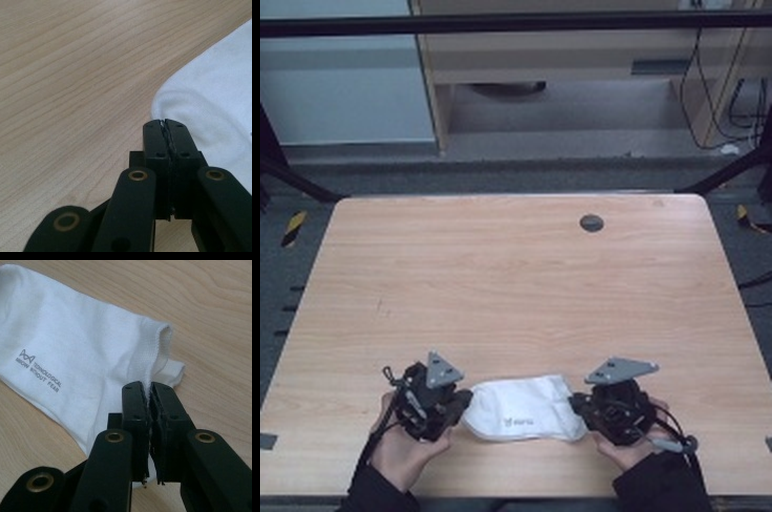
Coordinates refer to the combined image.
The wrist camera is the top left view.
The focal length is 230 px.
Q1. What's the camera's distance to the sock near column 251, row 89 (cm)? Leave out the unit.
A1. 15.6

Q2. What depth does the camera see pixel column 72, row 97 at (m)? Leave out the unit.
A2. 0.165

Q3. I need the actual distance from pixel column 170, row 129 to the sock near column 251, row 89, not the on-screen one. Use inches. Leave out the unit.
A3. 3.7

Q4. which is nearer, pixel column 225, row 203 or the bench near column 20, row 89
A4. pixel column 225, row 203

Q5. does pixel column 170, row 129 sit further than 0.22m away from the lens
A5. no

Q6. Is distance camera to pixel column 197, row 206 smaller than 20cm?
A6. yes

